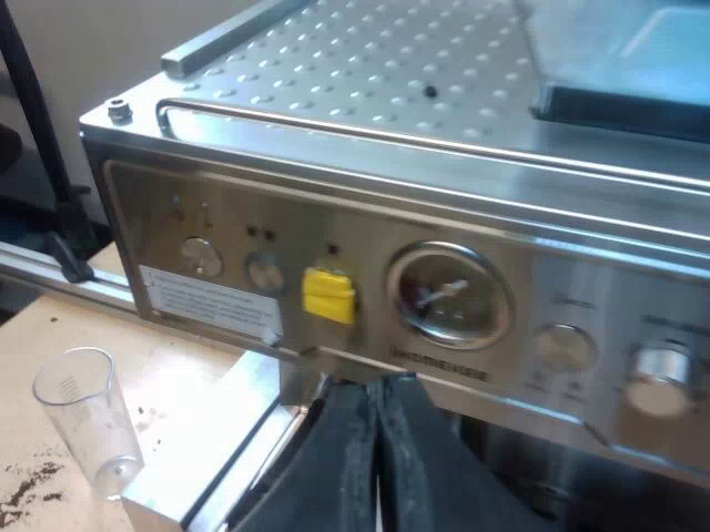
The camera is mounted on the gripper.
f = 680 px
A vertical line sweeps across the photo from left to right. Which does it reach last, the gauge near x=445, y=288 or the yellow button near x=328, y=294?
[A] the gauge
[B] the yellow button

A

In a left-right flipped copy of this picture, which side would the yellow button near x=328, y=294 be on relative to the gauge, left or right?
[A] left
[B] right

B

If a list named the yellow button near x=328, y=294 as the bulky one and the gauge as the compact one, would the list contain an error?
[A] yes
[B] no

A

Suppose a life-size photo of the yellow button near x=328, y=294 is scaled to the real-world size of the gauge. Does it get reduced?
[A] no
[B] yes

A

